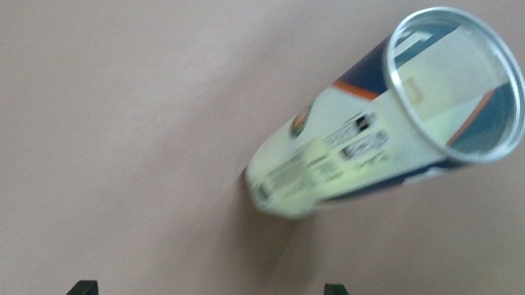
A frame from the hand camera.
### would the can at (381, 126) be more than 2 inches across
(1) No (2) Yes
(2)

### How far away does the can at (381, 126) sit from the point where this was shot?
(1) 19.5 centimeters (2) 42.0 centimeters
(1)

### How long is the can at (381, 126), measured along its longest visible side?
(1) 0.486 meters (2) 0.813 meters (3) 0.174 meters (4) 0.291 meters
(3)

